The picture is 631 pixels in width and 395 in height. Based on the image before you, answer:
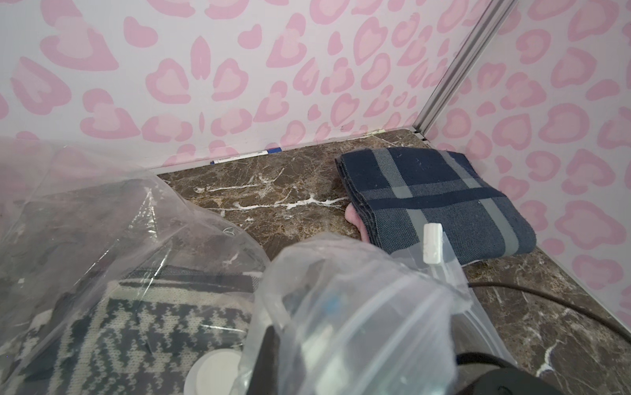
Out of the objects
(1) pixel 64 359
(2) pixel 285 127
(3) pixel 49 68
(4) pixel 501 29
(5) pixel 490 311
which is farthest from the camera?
(4) pixel 501 29

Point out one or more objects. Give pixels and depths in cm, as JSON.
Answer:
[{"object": "black-and-cream patterned knit blanket", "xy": [140, 335], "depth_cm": 23.6}]

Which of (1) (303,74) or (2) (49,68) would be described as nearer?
(2) (49,68)

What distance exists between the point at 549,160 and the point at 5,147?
36.19 inches

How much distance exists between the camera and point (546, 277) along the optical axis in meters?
0.52

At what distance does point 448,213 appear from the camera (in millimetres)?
440

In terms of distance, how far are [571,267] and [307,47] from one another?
671 millimetres

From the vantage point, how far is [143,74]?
318mm

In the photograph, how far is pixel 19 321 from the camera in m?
0.23

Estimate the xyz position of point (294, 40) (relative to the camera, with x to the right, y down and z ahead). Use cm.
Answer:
(-3.5, -23.0, 40.7)

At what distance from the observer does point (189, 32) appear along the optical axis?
31.8cm

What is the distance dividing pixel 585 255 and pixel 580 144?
0.675ft

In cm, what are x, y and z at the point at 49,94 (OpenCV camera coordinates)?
(-31.8, -11.5, 27.4)

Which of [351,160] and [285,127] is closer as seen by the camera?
[351,160]

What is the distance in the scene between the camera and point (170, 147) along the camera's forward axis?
41.1 centimetres

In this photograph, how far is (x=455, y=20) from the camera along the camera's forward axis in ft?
1.87

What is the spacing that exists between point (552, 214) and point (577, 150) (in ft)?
0.41

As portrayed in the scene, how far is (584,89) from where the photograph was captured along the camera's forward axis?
0.54 m
